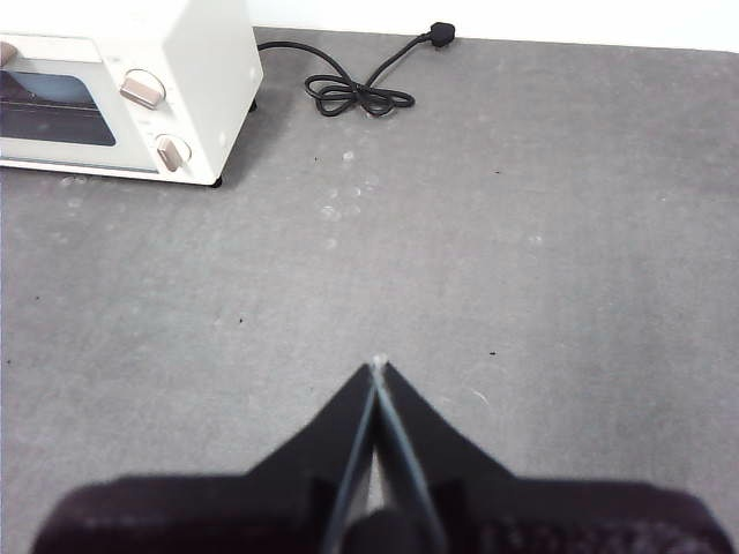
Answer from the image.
> Let me know the depth of the spot at x=388, y=384. (Unit: cm) Leave out the unit.
11.4
> how far away is the spot at x=658, y=51 from the oven @ x=127, y=87
(Unit: cm) Leave out the unit.
72.3
> Compute the depth of the spot at x=388, y=389 in camera coordinates. (Unit: cm) Leave out the unit.
11.1
> Could you check which is nearer to the camera, the spot at x=291, y=51 or the oven @ x=127, y=87?
oven @ x=127, y=87
